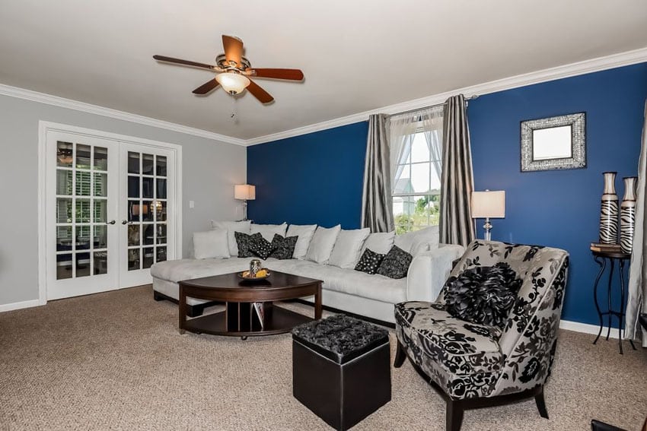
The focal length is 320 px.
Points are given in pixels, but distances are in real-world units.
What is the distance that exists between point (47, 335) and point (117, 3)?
9.38ft

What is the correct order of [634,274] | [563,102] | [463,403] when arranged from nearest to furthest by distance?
[463,403] → [634,274] → [563,102]

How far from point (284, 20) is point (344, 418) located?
2.61 metres

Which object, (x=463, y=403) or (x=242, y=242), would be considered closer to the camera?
(x=463, y=403)

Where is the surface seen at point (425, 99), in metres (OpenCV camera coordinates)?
(1.26, -1.44, 4.02)

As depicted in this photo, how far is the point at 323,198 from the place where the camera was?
515 centimetres

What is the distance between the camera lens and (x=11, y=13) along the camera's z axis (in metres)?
2.31

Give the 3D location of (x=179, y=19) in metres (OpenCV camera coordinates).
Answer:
(-1.05, -1.43, 2.37)

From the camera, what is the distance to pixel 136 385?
6.94ft

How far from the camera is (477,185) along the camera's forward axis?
12.1 ft

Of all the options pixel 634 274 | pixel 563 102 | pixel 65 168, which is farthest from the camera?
pixel 65 168

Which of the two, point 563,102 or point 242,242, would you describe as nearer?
point 563,102

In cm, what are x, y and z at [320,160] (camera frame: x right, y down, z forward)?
(-4, -88, 517)

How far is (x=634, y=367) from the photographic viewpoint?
7.80 ft

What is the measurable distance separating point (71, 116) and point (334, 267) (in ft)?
12.8

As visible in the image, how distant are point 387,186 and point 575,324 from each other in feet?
8.05

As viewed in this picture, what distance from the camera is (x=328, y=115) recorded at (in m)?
4.70

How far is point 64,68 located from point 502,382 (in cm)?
441

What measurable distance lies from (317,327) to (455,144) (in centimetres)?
277

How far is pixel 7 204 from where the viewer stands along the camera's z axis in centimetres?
371

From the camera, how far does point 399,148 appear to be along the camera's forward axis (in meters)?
4.31

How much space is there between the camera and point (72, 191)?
13.9 feet

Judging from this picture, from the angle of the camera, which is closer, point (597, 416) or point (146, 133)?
point (597, 416)
